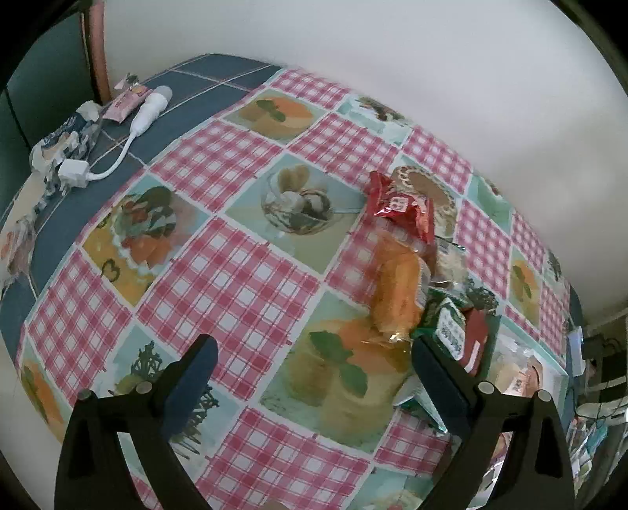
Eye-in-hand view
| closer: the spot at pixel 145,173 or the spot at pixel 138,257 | the spot at pixel 138,257 |
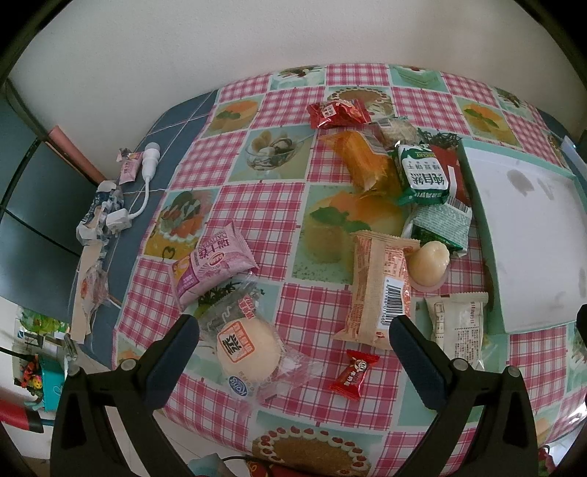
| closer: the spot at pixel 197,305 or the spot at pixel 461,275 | the spot at pixel 461,275 |
